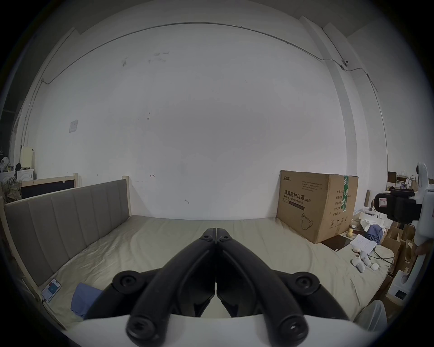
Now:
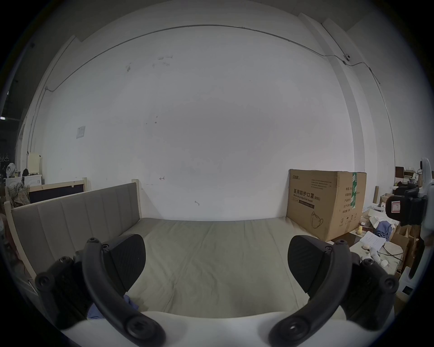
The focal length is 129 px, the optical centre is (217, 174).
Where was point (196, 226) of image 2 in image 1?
[186, 225]
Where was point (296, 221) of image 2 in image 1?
[286, 222]
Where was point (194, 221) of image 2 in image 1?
[184, 220]
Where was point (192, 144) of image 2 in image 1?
[183, 141]
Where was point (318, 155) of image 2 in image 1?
[310, 158]
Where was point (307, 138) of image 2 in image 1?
[299, 140]
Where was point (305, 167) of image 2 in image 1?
[296, 168]
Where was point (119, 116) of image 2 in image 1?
[112, 111]
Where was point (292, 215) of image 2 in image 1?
[282, 216]
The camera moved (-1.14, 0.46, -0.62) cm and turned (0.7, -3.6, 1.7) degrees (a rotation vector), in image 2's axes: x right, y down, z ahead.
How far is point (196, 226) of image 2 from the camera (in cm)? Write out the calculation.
In image 1: (186, 225)
Lens distortion: small
Without the rotation = (186, 225) rotated by (-0.7, 3.6, -1.7) degrees = (196, 227)
Parallax in y = 227 - 226 = 1 px, too small to triangulate
Depth ≈ 102.3 cm
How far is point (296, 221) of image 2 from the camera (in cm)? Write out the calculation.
In image 1: (286, 222)
Lens distortion: too large to triangulate
Depth ≈ 100.8 cm
